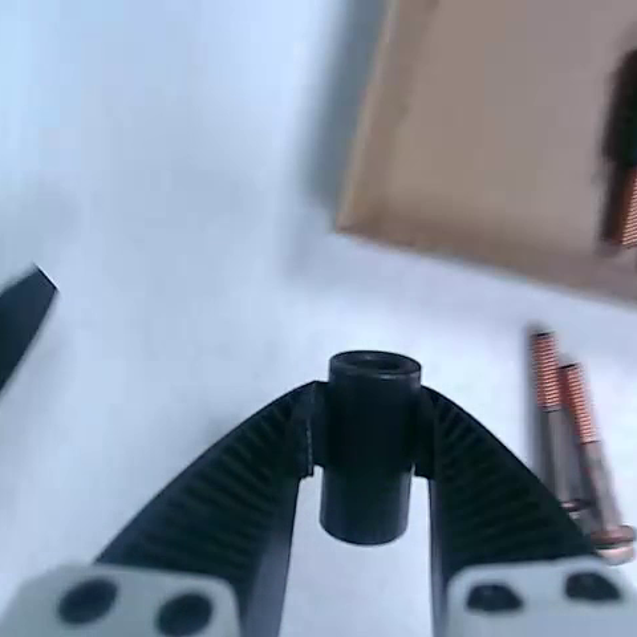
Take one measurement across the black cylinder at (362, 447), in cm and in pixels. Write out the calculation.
Physical size: about 1.8 cm
Endpoints: (326, 444), (412, 452)
Size in the image = sqrt((412 - 326)^2 + (452 - 444)^2) = 86 px
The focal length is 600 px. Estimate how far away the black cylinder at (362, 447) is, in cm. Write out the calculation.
Distance from the camera = focal length * physical size / size in the image = 600 * 1.8 / 86 = 12.6 cm
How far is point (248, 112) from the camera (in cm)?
25.4
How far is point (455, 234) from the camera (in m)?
0.242
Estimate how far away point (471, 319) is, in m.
0.244
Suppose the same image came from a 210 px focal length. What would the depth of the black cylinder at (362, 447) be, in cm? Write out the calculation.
Distance from the camera = focal length * physical size / size in the image = 210 * 1.8 / 86 = 4.4 cm
